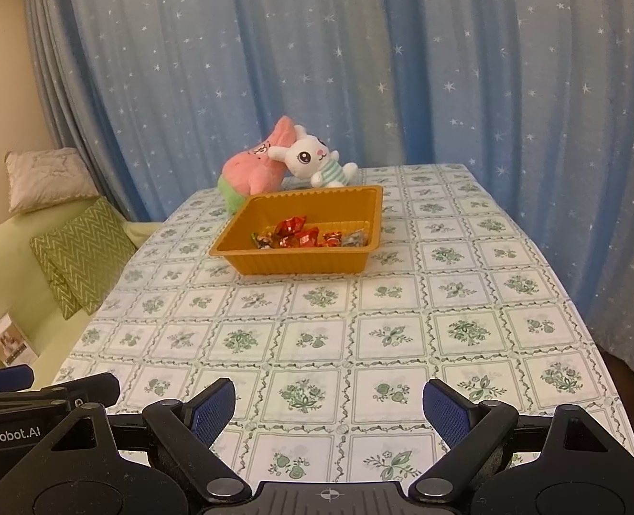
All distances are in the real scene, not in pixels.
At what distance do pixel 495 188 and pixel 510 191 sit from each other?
5.0 cm

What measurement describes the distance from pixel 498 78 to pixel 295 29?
22.62 inches

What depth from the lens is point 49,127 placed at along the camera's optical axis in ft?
4.447

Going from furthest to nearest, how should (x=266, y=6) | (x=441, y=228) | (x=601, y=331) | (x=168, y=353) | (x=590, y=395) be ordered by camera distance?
(x=601, y=331), (x=266, y=6), (x=441, y=228), (x=168, y=353), (x=590, y=395)

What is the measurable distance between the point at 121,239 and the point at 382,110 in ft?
3.760

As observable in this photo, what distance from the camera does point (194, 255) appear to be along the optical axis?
0.693 m

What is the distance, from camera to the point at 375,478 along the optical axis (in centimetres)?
27.7

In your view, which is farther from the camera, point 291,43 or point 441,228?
point 291,43

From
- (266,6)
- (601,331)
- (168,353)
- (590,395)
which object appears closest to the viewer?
(590,395)

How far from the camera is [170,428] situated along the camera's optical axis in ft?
0.238

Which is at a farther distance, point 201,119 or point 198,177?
point 198,177

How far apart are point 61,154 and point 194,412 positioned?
5.794 ft

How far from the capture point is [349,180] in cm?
81.8

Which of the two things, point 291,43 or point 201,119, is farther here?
point 201,119

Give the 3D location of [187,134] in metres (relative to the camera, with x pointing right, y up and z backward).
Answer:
(-0.475, 0.459, -1.203)

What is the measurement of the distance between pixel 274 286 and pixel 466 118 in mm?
707

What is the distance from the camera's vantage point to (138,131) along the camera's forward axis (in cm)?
131.0

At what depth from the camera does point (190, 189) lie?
4.455ft

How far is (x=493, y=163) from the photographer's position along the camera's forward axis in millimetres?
927

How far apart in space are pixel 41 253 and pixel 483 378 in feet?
4.953

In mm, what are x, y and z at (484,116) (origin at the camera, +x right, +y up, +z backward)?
(446, 395, -844)

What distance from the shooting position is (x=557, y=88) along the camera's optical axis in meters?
0.703

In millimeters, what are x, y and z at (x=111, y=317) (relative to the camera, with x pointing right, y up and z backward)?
(-373, -98, -565)
